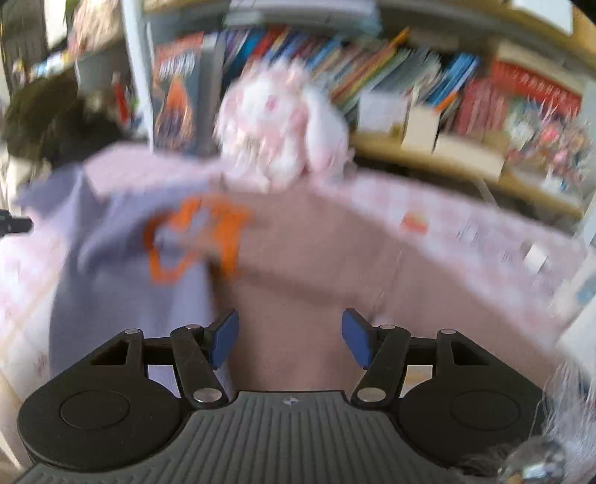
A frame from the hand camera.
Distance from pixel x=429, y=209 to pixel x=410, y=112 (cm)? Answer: 16.7 cm
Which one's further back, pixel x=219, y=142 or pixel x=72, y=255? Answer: pixel x=219, y=142
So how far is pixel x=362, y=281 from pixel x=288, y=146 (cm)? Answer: 21.9 cm
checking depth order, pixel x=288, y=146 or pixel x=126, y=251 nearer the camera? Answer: pixel x=126, y=251
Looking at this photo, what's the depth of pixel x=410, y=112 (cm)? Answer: 38.1 cm
